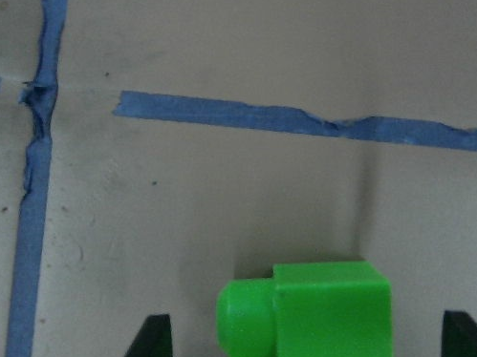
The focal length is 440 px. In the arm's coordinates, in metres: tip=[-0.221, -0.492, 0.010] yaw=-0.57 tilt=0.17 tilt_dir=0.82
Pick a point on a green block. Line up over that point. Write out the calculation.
Green block: at (317, 318)
Where the gripper would land: (304, 323)
Gap right in the image ≈ 0.003 m
Gap up in the image ≈ 0.007 m
Image right, in the arm's axes = (cos(yaw), sin(yaw)) = (cos(-0.57), sin(-0.57)) = (0.842, -0.540)
Image up, in the arm's axes = (-sin(yaw), cos(yaw)) = (0.540, 0.842)
Move = gap right · image right + gap up · image up = 0.003 · (0.842, -0.540) + 0.007 · (0.540, 0.842) = (0.006, 0.004) m
Goal = tip + move = (-0.221, -0.492) + (0.006, 0.004) = (-0.215, -0.488) m
Length of the move = √(0.006² + 0.004²) = 0.007 m
Lined up to begin with (within 0.02 m)? 0.007 < 0.02, so yes
